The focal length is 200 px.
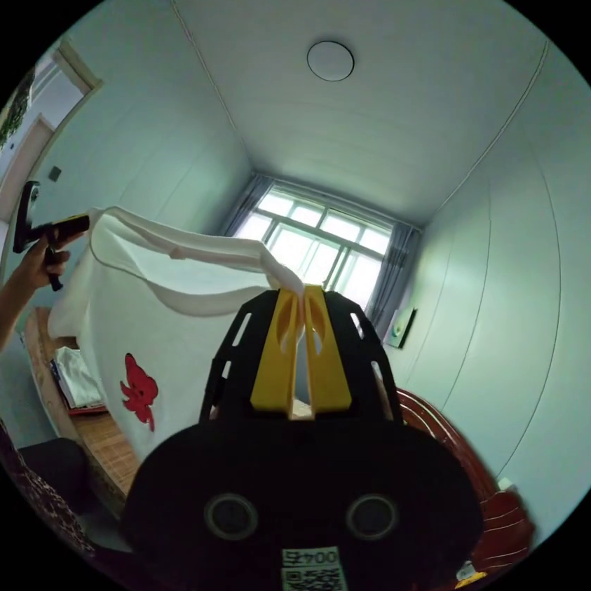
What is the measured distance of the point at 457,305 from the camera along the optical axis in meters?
1.250

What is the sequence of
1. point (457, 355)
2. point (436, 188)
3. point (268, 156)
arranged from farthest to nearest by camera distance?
point (268, 156), point (436, 188), point (457, 355)

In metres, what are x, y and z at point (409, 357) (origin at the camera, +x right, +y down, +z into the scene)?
(1.152, 0.633, 1.745)

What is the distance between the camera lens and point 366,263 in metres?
3.138

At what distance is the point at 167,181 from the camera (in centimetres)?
206.8

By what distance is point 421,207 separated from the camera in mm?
2419

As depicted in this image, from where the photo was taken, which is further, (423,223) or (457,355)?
(423,223)

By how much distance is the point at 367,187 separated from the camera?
268.9 centimetres

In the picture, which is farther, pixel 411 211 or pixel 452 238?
pixel 411 211

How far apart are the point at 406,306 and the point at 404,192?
1.657 m

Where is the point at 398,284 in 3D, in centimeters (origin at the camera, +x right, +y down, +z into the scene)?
(159.2, -17.4, 278.4)

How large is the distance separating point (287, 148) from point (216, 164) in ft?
3.869

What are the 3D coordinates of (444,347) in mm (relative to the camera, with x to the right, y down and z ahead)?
(1146, 405, 1218)

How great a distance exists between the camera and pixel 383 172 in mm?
2231

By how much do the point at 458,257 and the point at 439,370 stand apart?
3.504 feet

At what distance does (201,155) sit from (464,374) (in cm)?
382.7

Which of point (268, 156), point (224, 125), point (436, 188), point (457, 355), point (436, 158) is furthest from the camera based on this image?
point (268, 156)

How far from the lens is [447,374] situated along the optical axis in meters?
1.046

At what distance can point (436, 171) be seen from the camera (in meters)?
1.717

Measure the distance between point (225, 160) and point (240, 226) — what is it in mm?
1229

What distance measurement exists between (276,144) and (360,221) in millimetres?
1954

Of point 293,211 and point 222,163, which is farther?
point 293,211

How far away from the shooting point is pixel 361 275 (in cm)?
311.5
